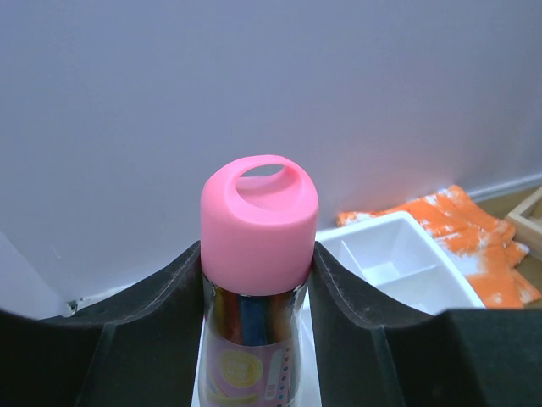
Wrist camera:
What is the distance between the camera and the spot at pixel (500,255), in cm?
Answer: It's about 53.6 cm away.
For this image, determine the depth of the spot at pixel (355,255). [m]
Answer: I'd estimate 0.315 m.
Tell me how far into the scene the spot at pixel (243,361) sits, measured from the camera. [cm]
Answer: About 12.7 cm from the camera.
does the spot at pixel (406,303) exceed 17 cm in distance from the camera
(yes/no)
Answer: yes
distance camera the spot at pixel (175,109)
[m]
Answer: About 0.429 m from the camera.
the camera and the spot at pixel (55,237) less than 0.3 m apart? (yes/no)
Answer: no
